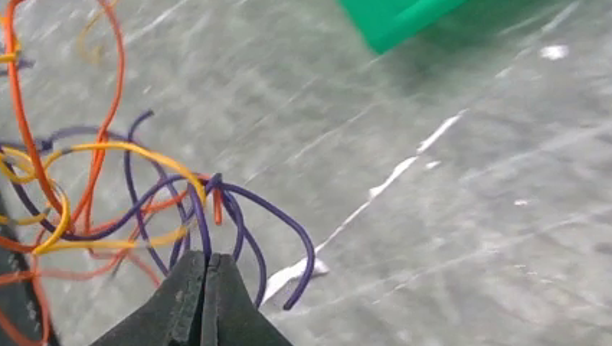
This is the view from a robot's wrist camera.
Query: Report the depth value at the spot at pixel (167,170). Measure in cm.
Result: It's 31.9 cm away.
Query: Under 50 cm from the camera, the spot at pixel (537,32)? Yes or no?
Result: yes
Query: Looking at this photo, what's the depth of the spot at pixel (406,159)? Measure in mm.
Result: That's 260 mm.
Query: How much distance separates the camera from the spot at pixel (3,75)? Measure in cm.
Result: 42.6 cm from the camera.
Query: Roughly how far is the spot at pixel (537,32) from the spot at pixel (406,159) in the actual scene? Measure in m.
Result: Around 0.070 m, point to point.
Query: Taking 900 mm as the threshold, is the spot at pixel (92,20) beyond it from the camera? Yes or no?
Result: no
